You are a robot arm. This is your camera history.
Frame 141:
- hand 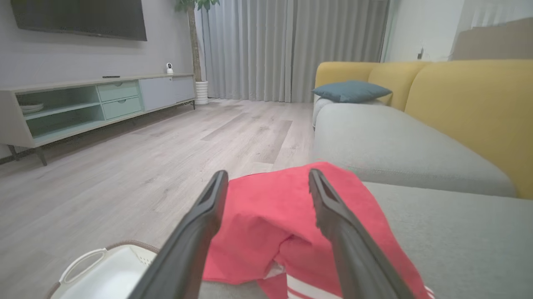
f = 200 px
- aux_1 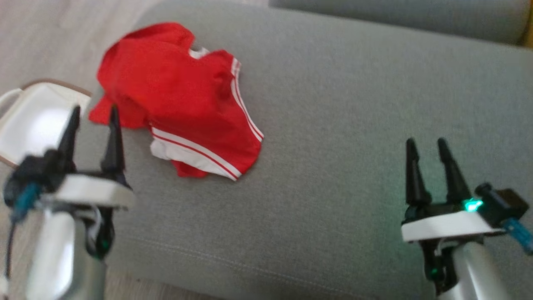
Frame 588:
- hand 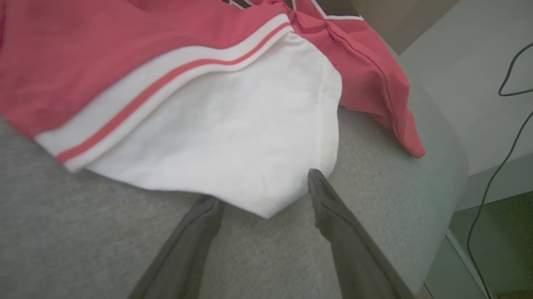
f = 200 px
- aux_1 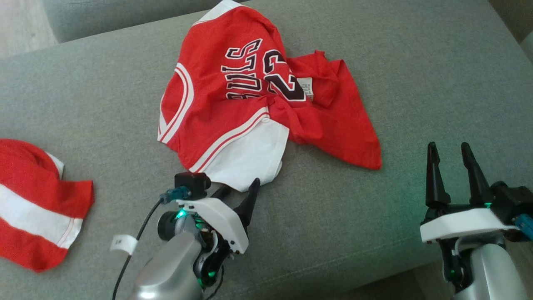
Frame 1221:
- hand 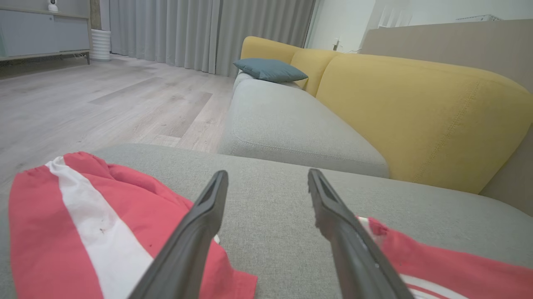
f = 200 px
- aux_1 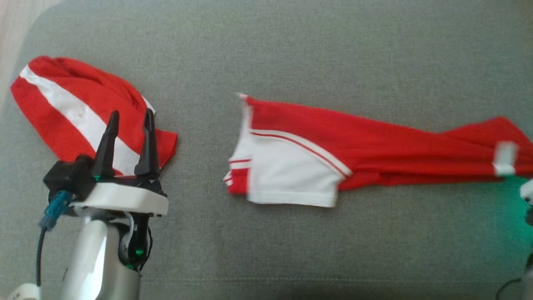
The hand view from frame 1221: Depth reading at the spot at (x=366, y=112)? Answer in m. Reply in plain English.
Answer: I'd estimate 0.909 meters.
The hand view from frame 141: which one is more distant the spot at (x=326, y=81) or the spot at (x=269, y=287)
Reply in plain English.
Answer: The spot at (x=326, y=81) is deeper.
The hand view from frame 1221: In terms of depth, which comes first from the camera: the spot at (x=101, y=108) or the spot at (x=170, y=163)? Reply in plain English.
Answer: Going with the spot at (x=170, y=163).
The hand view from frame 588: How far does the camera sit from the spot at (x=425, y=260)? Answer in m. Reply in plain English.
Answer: About 0.175 meters from the camera.
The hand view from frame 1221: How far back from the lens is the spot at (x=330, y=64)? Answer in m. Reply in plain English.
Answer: Close to 1.431 meters.
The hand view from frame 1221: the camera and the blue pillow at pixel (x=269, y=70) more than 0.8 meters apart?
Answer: yes
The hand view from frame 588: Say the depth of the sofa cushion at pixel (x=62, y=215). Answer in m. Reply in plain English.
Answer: I'd estimate 0.068 meters.
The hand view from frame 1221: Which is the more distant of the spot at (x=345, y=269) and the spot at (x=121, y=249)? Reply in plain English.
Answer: I'd go with the spot at (x=121, y=249).
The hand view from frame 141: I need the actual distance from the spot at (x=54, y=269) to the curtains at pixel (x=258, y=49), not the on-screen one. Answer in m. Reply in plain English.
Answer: The distance is about 3.694 meters.
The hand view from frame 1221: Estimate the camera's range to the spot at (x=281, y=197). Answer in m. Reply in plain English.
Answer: The camera is 0.313 meters from the spot at (x=281, y=197).
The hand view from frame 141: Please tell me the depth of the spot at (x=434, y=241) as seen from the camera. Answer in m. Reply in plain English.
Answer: It's about 0.289 meters away.
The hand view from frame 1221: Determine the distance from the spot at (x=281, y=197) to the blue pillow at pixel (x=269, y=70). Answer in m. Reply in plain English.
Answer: approx 1.442 meters
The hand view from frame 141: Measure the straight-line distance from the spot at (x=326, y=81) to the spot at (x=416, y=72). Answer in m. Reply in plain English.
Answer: Just about 1.411 meters.
